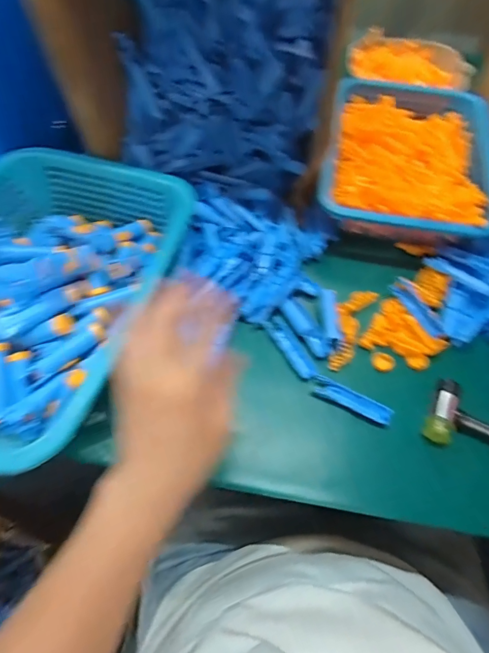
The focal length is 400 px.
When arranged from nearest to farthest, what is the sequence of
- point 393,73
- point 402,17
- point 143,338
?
point 143,338 < point 393,73 < point 402,17

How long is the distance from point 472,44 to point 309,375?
862 millimetres

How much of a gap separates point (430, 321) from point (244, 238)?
0.752ft

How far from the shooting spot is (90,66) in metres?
0.459

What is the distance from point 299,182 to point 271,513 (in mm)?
410

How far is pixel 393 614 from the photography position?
370mm

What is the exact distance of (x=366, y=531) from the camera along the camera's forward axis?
1.549 ft

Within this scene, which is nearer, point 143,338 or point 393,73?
point 143,338

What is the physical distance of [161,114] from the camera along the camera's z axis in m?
0.531

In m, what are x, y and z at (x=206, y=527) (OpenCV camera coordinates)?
(-0.045, 0.235, 0.478)

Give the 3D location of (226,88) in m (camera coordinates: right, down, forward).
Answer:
(-0.025, -0.339, 0.545)

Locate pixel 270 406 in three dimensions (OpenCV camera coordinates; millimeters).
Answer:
(27, 84, 426)

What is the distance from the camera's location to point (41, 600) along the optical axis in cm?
27.2

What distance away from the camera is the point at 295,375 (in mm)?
436

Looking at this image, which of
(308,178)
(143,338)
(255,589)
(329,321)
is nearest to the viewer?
(143,338)

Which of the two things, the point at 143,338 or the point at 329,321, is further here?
the point at 329,321

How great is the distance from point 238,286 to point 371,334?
161 mm

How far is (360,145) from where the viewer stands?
550 millimetres

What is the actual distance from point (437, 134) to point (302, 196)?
0.234 meters

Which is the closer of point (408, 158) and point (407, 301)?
point (407, 301)

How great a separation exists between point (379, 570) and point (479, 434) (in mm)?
168

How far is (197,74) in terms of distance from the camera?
525mm

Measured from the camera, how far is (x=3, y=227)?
1.550 feet
